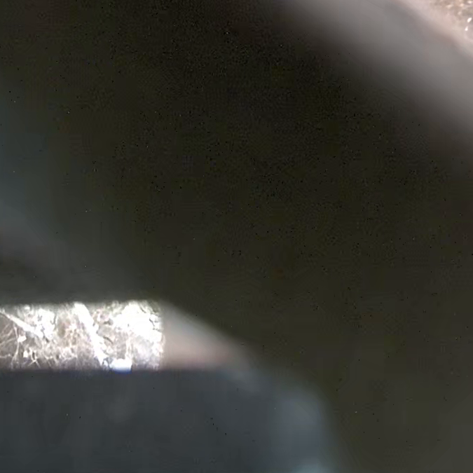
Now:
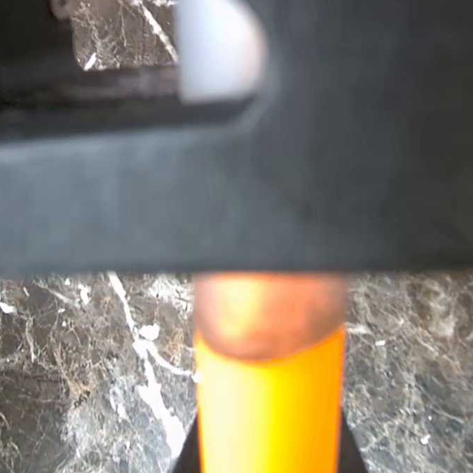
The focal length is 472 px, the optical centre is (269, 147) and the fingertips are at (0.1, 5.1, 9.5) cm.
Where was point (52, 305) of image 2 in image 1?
[12, 333]
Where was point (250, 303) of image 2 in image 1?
out of view
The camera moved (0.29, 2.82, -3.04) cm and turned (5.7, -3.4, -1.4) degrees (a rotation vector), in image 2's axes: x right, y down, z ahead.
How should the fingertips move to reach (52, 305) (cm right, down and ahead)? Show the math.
Same point in image 1: (12, 333)
Lens distortion: small
Without the rotation = (12, 333) rotated by (-5.7, 3.4, 1.4) degrees = (32, 377)
Shift in y = 377 − 305 = 72 px
Pixels from centre = 377 − 147 = 230 px
Depth = (focal length × move down − pixels from centre × move ahead) / shift = (472 × 2.82 − 230 × (-3.04)) / 72 = (1331.04 − (-699.2)) / 72 = 2030.24 / 72 = 28.2 cm
Right of the camera ≈ -13.0 cm
Down from the camera ≈ 8.8 cm
Offset = (right, down, depth) − fingertips = (-13.0, 8.8, 28.2) − (0.1, 5.1, 9.5) = (-13.1, 3.7, 18.7) cm
Between the fingers? no
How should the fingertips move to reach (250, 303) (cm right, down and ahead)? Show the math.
Same point in image 1: out of view, so can't triangulate
Depth ≈ 4.3 cm
Right of the camera = (x − centre x) × depth / focal length = (250 − 269) × 4.3 / 472 = -0.2 cm
Down from the camera = (y − centre y) × depth / focal length = (303 − 147) × 4.3 / 472 = 1.4 cm
Offset = (right, down, depth) − fingertips = (-0.2, 1.4, 4.3) − (0.1, 5.1, 9.5) = (-0.3, -3.7, -5.2) cm
Between the fingers? no
